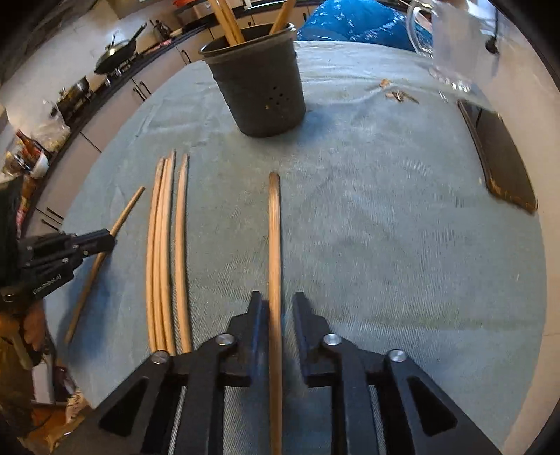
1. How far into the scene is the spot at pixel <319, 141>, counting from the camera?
~17 cm
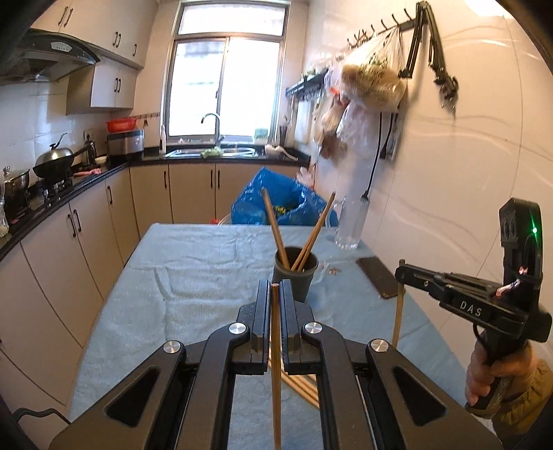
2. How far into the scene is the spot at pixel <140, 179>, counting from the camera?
~139 cm
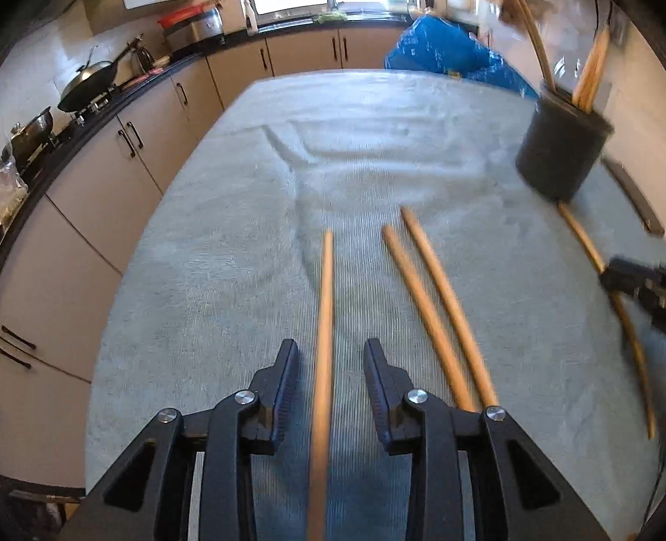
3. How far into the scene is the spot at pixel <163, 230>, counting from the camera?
~19 cm
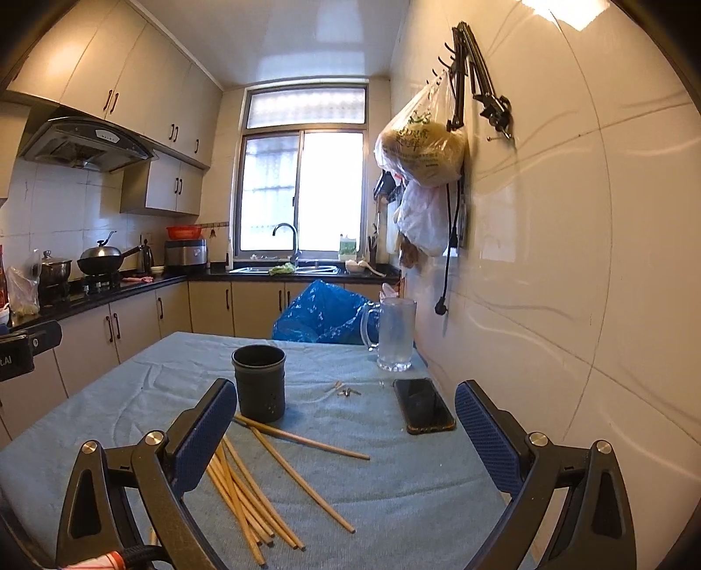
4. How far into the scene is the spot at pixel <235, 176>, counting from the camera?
~203 cm
